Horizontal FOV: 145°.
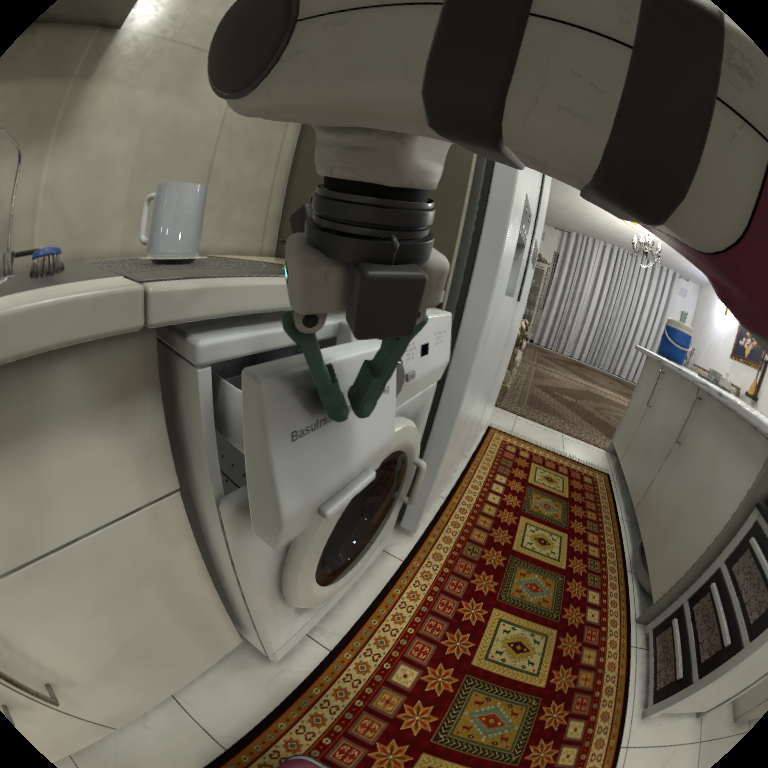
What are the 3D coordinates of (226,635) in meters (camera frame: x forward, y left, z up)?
(0.435, 0.342, -0.546)

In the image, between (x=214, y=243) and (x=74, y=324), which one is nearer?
(x=74, y=324)

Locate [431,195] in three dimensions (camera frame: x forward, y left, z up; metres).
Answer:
(0.678, -0.123, 0.489)

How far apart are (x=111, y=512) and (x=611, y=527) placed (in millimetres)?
1918

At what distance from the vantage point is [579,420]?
254.3cm

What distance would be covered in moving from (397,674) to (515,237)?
129.8 centimetres

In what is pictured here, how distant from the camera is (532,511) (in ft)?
4.244

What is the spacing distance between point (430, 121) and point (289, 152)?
1.160 m

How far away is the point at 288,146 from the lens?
81.3cm

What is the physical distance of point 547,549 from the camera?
1060mm

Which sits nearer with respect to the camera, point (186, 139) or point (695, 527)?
point (186, 139)

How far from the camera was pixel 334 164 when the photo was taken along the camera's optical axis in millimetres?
107

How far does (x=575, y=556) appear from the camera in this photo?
101.7cm

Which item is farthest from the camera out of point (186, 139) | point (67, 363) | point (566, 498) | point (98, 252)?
point (566, 498)

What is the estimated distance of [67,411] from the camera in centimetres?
15.5

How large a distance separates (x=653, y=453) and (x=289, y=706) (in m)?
1.973

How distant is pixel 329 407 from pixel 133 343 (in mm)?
189

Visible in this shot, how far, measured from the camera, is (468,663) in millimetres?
599

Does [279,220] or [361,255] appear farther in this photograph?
[279,220]

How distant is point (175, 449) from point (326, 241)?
339 mm

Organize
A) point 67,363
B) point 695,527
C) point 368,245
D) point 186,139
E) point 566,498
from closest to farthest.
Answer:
point 368,245, point 67,363, point 186,139, point 695,527, point 566,498

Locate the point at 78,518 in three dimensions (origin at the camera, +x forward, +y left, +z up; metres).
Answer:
(0.170, 0.304, -0.134)

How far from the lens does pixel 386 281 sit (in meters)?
0.126
